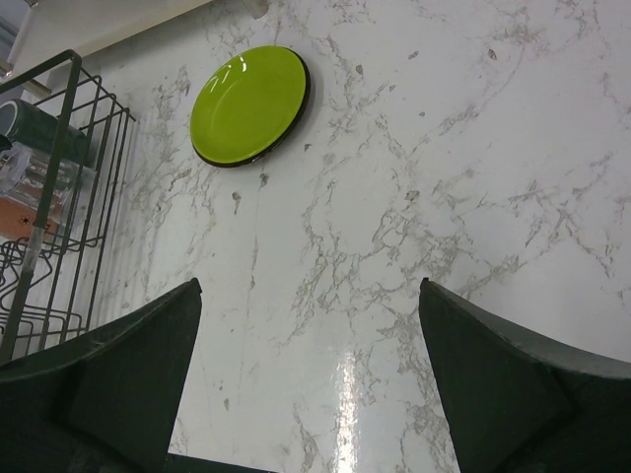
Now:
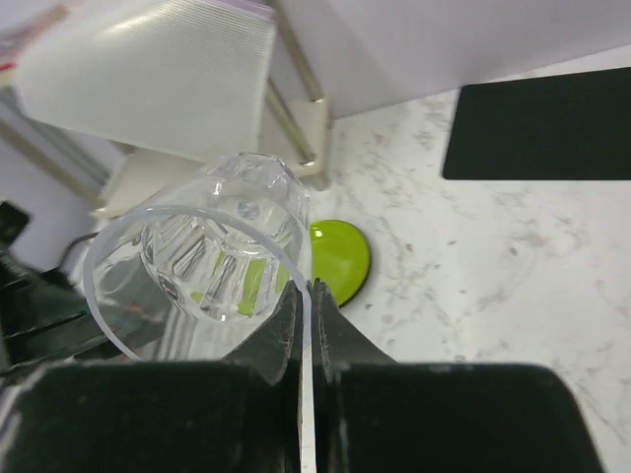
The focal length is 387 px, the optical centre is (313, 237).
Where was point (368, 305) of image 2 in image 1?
[307, 146]
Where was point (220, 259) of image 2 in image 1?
out of view
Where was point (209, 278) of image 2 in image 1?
out of view
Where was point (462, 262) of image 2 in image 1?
[424, 78]
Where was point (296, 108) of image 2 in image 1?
out of view
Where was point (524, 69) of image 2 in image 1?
out of view
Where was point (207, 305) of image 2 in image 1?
out of view
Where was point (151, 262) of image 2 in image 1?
out of view
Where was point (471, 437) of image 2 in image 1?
on the gripper
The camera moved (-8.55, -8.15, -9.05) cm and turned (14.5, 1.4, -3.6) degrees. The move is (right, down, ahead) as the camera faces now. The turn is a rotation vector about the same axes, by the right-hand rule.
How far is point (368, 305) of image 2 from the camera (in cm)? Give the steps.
In image 1: (307, 146)
Lens distortion: small
Without the rotation = (307, 146) rotated by (-14.5, -1.4, 3.6) degrees = (300, 245)
Shift in x = 300 - 368 = -68 px
Pixels from centre = 300 - 313 = -13 px
Depth = (focal length × move right - pixels from centre × move ahead) / shift = (387 × (-8.55) - (-13) × (-9.05)) / (-68) = (-3308.85 - 117.65) / (-68) = -3426.5 / (-68) = 50.4 cm
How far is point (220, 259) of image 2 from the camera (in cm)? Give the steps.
In image 1: out of view, so can't triangulate
Estimated depth ≈ 19.4 cm
